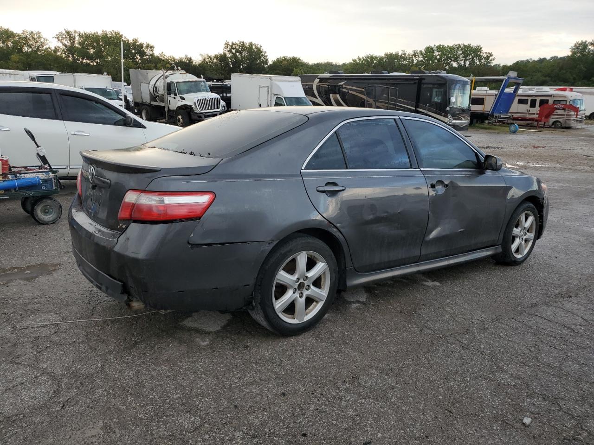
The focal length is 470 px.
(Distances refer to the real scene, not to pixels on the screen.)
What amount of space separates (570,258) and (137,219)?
4938mm

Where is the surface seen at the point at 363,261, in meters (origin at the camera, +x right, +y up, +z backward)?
(0.50, -0.30, -3.61)

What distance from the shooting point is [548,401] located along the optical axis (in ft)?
8.98

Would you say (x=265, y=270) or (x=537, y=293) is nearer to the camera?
(x=265, y=270)

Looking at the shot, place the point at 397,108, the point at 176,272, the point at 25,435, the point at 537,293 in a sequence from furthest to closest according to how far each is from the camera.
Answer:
1. the point at 397,108
2. the point at 537,293
3. the point at 176,272
4. the point at 25,435

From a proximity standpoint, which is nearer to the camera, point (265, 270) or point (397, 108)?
point (265, 270)

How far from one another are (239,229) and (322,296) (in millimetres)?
878

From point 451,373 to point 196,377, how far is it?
1.59m

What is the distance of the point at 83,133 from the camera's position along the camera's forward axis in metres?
7.32

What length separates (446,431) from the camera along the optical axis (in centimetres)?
245

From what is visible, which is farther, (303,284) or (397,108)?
(397,108)

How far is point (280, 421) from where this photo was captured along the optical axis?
2473mm

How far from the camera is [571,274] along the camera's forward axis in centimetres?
495

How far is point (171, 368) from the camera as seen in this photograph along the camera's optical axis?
2891 millimetres

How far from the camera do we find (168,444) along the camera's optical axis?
7.41 feet

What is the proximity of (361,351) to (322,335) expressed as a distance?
1.06 ft

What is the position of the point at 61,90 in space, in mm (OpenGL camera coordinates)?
(-3592, 2010, -7195)

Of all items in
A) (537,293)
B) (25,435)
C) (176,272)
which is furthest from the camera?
(537,293)

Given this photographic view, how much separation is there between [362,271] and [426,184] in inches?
37.1

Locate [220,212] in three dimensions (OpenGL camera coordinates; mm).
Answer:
(-461, 57, -2838)

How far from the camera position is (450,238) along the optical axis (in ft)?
13.8

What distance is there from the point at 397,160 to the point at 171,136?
188 cm

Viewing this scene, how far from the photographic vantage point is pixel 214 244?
283cm
